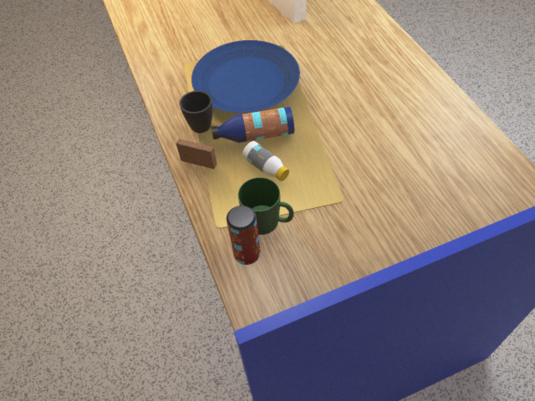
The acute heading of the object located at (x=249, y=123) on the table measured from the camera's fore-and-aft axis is 84°.
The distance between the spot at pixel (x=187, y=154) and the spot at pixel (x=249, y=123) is 15.3 cm.
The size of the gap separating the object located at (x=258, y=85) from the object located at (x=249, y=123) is 1.5 cm.
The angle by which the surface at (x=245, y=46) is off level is 35°.
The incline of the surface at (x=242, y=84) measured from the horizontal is 0°.
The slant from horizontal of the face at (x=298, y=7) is 90°.
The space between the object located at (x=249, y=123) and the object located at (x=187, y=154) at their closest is 4.6 cm.
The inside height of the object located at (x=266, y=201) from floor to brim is 8.7 cm.
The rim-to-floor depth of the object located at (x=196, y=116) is 7.5 cm.
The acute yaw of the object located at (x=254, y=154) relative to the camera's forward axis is 42°.
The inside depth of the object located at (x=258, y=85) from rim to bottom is 2.4 cm.
